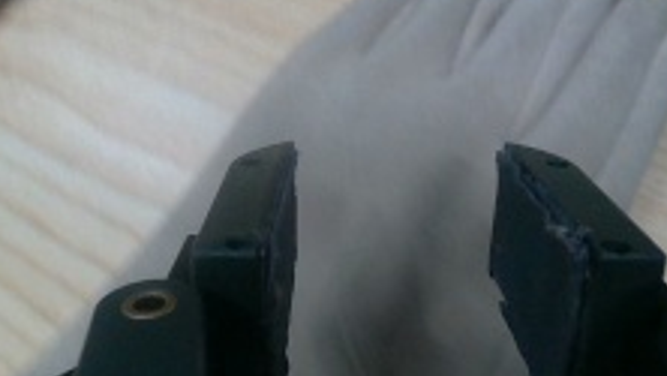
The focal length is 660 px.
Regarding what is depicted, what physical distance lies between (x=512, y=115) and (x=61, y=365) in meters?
0.106

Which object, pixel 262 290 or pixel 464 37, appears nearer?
pixel 262 290

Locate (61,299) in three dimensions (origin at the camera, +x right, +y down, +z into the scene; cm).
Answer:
(-5.8, 2.4, 14.0)

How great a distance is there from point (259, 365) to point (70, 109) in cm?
11.6

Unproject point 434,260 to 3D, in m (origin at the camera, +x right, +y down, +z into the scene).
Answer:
(0.018, 0.013, 0.117)

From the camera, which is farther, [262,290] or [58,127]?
[58,127]

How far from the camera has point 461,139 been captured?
134 mm

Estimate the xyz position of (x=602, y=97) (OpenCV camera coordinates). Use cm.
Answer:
(5.8, -1.9, 14.0)

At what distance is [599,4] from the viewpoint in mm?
162

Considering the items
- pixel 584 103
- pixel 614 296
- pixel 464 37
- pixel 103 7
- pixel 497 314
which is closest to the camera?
pixel 614 296

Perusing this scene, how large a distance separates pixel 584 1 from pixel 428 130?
6.1 centimetres

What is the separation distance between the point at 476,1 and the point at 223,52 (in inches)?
2.65

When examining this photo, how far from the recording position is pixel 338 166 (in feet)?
0.432

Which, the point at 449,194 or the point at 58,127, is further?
the point at 58,127

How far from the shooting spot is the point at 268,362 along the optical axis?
7.3cm

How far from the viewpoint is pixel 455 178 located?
12.8 cm

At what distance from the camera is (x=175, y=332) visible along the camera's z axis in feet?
0.215

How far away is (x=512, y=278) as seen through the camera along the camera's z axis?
9.0 cm

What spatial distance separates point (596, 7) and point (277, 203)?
11.7 cm

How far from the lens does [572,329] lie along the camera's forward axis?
7.2 centimetres

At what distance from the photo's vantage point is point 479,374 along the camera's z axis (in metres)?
0.102

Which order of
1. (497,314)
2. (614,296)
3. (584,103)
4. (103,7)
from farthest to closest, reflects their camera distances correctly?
(103,7)
(584,103)
(497,314)
(614,296)

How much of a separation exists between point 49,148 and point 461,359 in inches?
4.39
